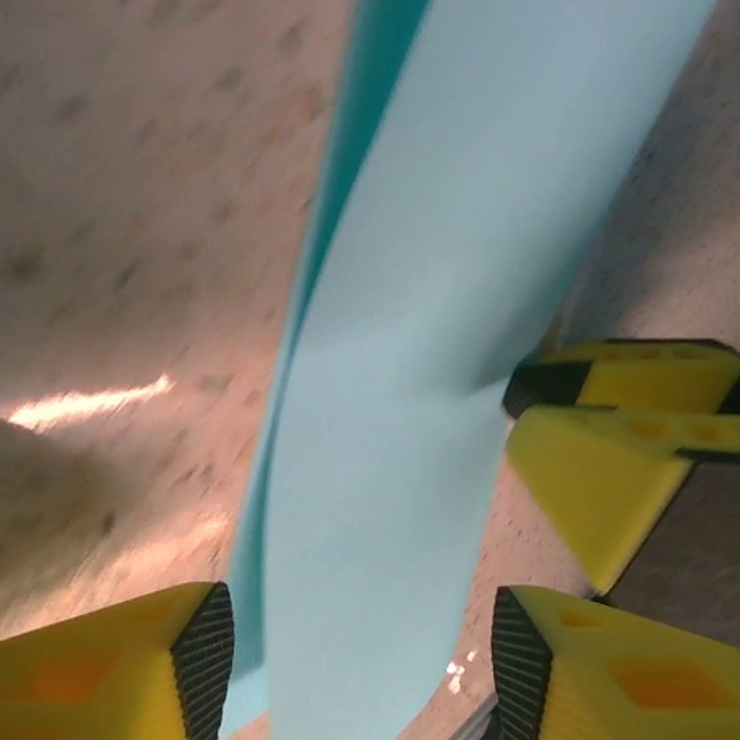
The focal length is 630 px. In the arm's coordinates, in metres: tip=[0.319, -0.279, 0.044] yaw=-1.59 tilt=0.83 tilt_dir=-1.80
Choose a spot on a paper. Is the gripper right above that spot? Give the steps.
Paper: pixel (481, 242)
Where the gripper would land: (227, 501)
Offset right in the image ≈ 0.069 m
Offset up in the image ≈ 0.028 m
Image right, in the arm's axes = (cos(yaw), sin(yaw)) = (cos(-1.59), sin(-1.59)) = (-0.019, -1.000)
Image up, in the arm's axes = (-sin(yaw), cos(yaw)) = (1.000, -0.019)
Move = offset right × image right + offset up × image up = 0.069 × (-0.019, -1.000) + 0.028 × (1.000, -0.019) = (0.027, -0.070) m
Target = tip + move = (0.319, -0.279) + (0.027, -0.070) = (0.346, -0.349) m
Distance to move = √(0.027² + (-0.070)²) = 0.075 m
Lined up (within 0.02 m)? 0.075 ≥ 0.02, so no
